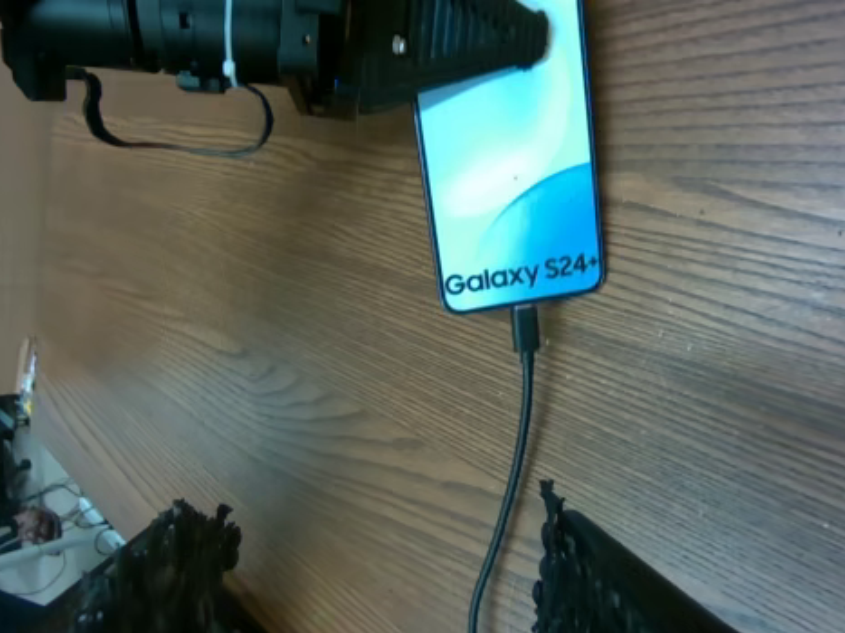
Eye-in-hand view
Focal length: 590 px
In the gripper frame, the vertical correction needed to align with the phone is 5 cm up.
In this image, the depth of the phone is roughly 25 cm.
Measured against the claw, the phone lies right.
